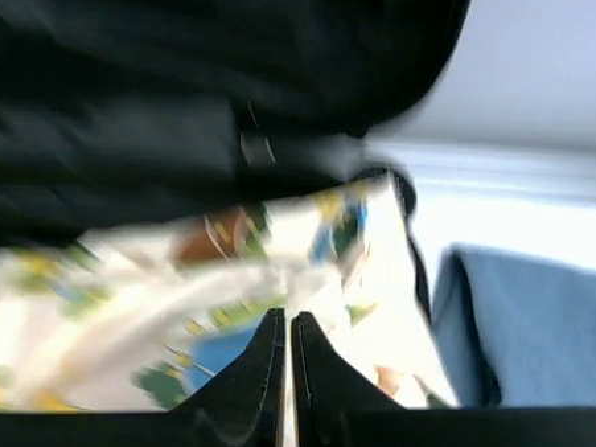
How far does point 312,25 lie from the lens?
254 millimetres

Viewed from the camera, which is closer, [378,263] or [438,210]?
[378,263]

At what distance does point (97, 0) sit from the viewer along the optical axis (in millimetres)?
272

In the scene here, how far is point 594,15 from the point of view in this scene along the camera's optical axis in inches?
11.18

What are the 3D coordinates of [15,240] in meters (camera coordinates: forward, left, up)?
(0.299, 0.164, -0.010)

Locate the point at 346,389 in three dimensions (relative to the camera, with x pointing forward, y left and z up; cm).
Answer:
(8.7, -0.8, -2.8)

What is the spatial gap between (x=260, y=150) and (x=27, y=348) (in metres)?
0.159

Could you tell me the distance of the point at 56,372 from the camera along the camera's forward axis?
0.256m

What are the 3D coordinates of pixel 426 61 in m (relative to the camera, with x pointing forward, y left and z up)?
(0.230, -0.056, 0.071)

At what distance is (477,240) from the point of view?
1.224ft

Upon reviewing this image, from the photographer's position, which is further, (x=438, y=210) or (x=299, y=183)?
(x=438, y=210)

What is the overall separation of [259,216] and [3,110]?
0.487ft

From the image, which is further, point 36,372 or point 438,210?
point 438,210

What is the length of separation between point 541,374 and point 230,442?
1.040ft

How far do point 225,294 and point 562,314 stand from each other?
215mm

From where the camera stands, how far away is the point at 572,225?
0.378 m

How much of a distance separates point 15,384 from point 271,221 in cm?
15.7

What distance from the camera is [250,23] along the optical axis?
26.1 cm

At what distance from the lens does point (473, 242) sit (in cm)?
37.2

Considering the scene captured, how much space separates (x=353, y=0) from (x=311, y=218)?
0.115 meters

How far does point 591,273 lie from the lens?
347 millimetres
